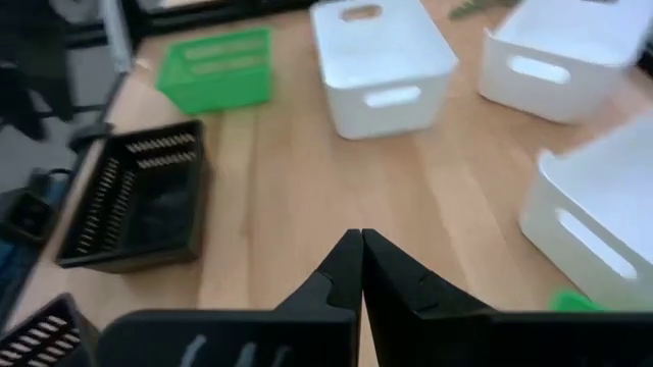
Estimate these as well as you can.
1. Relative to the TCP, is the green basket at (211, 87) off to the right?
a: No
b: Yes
a
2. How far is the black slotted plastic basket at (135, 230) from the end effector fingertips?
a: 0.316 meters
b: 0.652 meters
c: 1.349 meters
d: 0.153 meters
a
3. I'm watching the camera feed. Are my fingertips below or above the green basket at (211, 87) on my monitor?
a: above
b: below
b
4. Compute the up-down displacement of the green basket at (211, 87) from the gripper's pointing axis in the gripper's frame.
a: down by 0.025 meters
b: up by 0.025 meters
b
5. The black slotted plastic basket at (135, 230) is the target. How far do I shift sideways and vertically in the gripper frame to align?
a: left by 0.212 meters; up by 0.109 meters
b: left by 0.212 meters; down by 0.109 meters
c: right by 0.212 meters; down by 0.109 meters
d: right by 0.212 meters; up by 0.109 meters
b
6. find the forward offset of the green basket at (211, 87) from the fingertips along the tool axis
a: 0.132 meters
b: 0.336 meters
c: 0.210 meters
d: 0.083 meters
b
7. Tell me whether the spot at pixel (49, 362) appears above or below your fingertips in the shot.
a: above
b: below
b
